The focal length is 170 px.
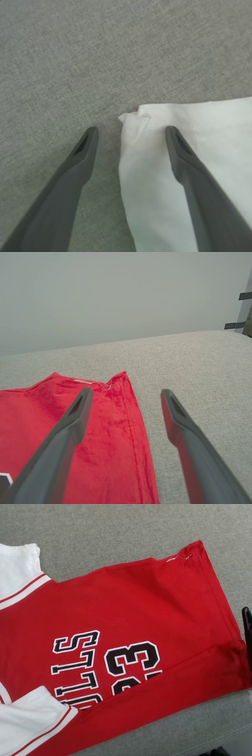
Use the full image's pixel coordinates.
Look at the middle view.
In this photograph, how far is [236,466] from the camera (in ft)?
0.54

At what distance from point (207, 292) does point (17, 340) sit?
67.3 cm

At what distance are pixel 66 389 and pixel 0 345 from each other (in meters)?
0.60

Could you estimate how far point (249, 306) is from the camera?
1.757 ft

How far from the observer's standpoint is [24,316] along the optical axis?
0.57m

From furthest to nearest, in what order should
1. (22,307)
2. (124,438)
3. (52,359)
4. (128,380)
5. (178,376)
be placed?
(22,307), (52,359), (178,376), (128,380), (124,438)

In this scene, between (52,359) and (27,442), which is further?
(52,359)

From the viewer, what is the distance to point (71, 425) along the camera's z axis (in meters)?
0.08

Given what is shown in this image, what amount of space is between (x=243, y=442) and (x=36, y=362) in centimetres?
36.9

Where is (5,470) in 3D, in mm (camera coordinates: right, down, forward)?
(-128, 98, 174)

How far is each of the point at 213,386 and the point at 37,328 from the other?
0.59 metres

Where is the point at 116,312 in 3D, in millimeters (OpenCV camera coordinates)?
(-32, -213, 558)

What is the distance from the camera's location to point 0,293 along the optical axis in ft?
1.72

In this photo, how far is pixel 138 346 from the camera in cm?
37.5

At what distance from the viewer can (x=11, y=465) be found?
178 millimetres

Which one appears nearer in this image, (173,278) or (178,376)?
(178,376)

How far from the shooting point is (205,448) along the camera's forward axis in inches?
2.63

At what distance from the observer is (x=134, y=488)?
15.4 centimetres

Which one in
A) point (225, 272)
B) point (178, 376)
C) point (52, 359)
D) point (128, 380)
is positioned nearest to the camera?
point (128, 380)

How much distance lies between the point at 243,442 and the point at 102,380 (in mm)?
200

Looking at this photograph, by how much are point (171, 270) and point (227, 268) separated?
15.4 cm

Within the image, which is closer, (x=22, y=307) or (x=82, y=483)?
(x=82, y=483)

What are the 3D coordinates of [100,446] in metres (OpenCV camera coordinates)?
(-0.028, 0.075, 0.186)
